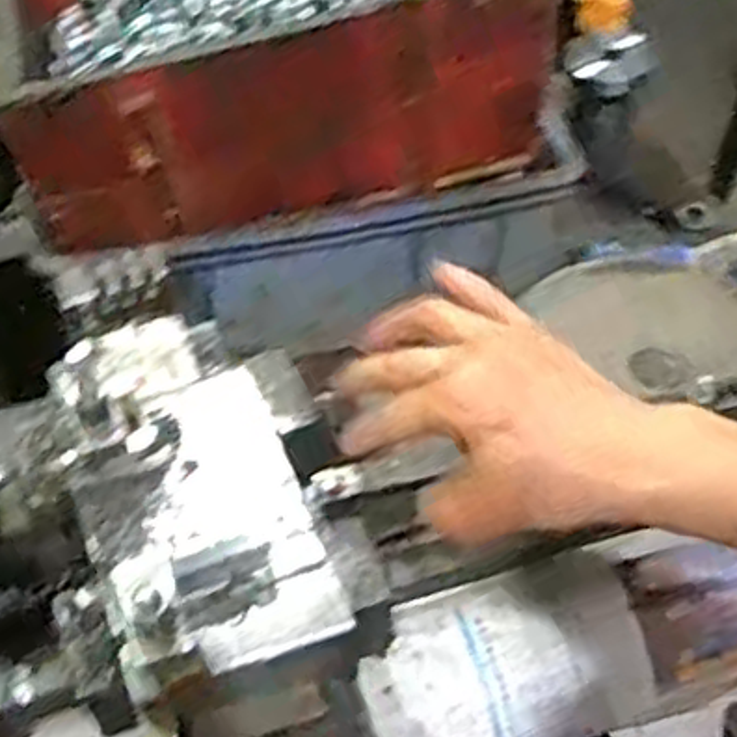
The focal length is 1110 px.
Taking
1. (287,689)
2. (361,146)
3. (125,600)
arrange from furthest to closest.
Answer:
(361,146)
(287,689)
(125,600)

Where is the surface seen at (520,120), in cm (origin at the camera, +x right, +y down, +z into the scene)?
(10.3, -17.1, 81.5)

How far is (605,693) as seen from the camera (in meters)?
0.717

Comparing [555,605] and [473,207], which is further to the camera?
[473,207]

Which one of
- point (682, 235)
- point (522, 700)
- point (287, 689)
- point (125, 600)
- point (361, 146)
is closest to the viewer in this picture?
point (125, 600)

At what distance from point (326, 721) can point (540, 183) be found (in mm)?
459

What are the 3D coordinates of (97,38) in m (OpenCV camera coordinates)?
(-0.207, -0.250, 0.857)

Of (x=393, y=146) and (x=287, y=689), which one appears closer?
(x=287, y=689)

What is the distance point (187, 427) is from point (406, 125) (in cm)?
30.0

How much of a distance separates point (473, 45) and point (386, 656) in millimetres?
396

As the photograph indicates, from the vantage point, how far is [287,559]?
0.558 metres

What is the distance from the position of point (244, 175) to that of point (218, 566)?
34.0 cm

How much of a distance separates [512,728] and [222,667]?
25.4cm

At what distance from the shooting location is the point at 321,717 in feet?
1.771

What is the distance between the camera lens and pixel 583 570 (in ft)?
2.376

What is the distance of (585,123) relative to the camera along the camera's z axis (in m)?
1.042

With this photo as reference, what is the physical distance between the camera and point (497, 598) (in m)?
0.716

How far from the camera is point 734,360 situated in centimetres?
73.8

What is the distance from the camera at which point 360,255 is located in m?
0.867

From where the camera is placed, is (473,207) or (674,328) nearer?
(674,328)

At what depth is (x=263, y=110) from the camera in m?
0.758

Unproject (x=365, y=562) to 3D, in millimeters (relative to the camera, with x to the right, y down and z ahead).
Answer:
(-2, 110, 625)
